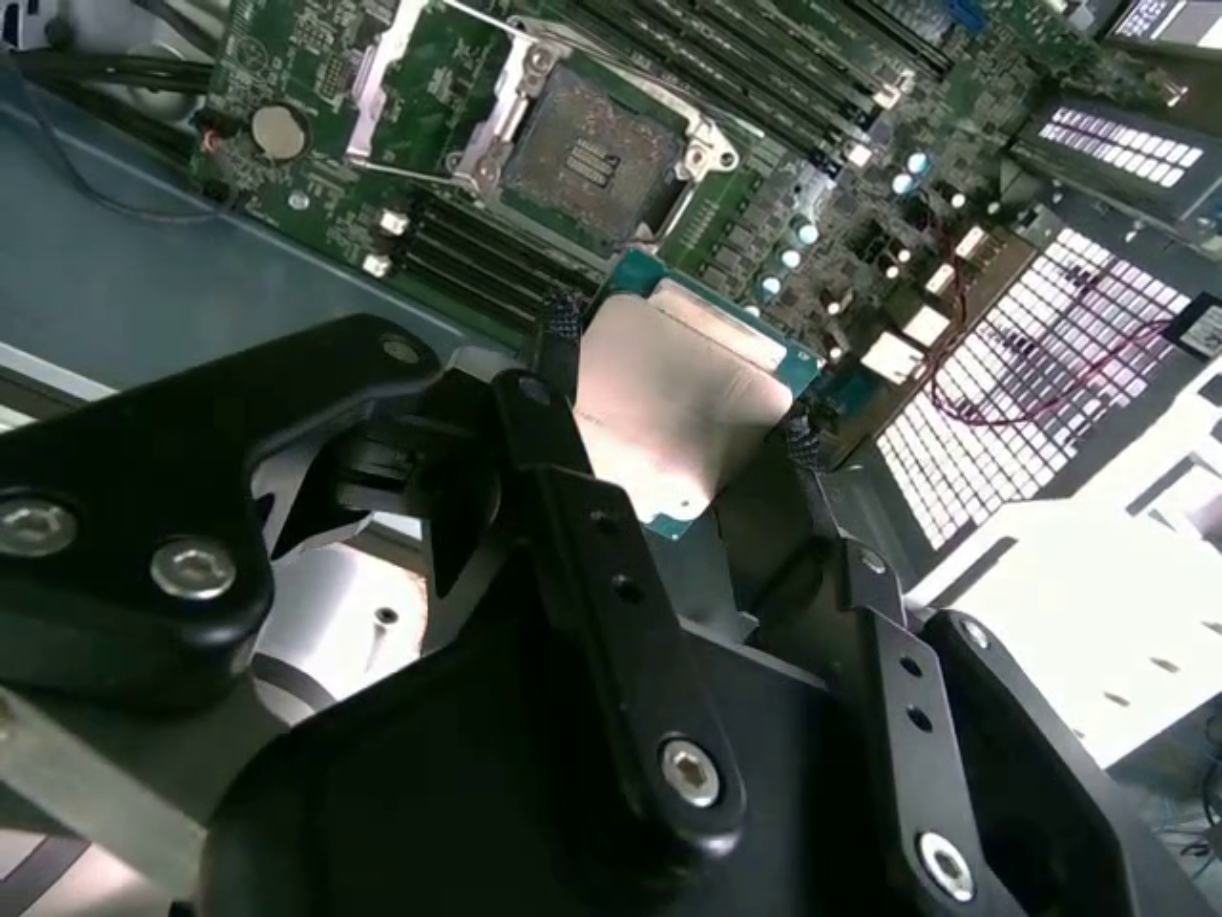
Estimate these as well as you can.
Looking at the chip, how wide is it? In centimeters, please. A rough figure will do.
Answer: The chip measures 6 cm across.
What depth would a depth sensor at the camera report for the chip? In centimeters, please. A rough figure will do.
Answer: The distance between the lens and the chip is 30 cm.
